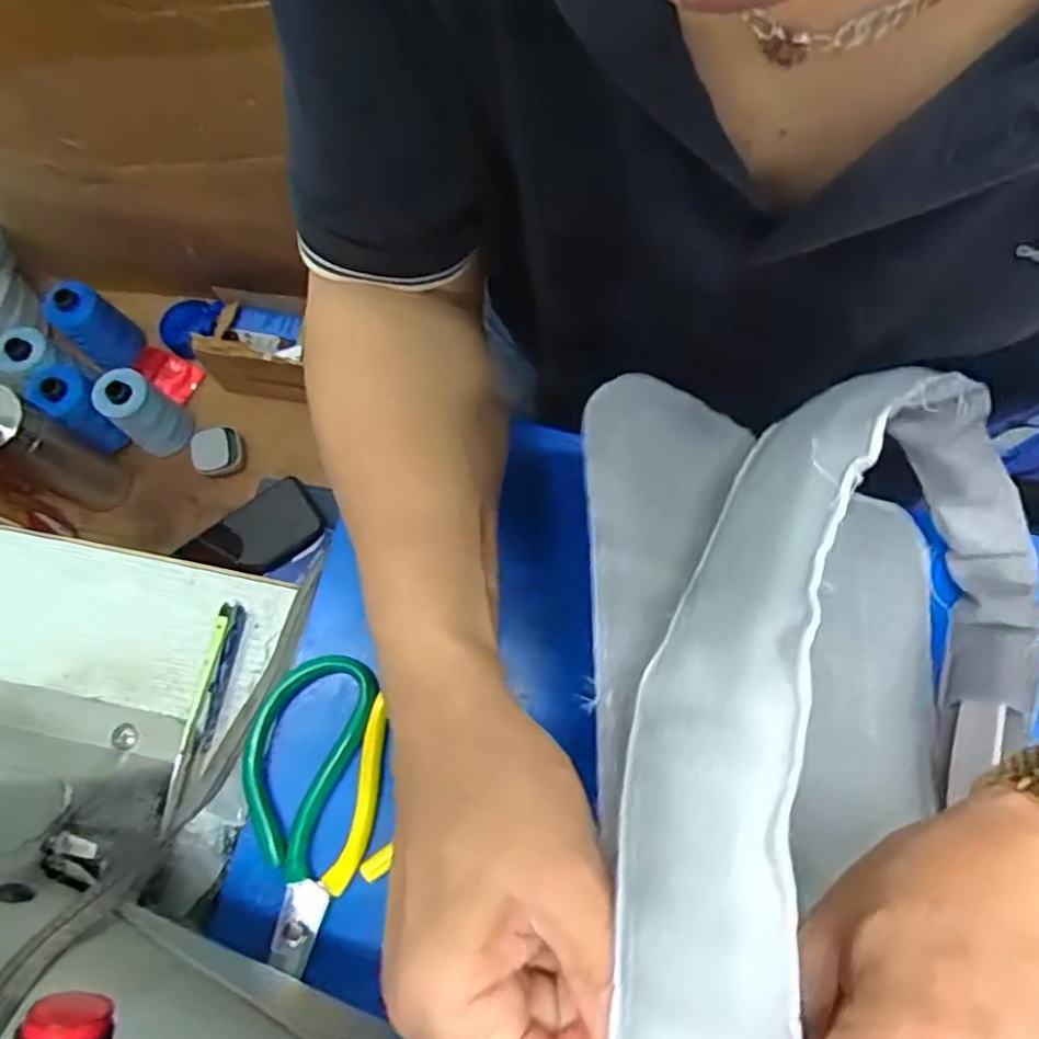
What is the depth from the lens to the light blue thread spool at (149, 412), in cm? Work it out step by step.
Opposite edges: (98, 378), (185, 447)
True size across the view ~ 12.4 cm
Size in the image = sqrt((185 - 98)**2 + (447 - 378)**2) = 111 px
Focal length ~ 700 px
Distance from the camera = focal length * true size / size in the image = 700 * 12.4 / 111 = 78.2 cm
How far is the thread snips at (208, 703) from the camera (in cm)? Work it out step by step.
Opposite edges: (235, 604), (167, 829)
True size across the view ~ 12.4 cm
Size in the image = sqrt((235 - 167)**2 + (829 - 604)**2) = 235 px
Distance from the camera = focal length * true size / size in the image = 700 * 12.4 / 235 = 36.9 cm
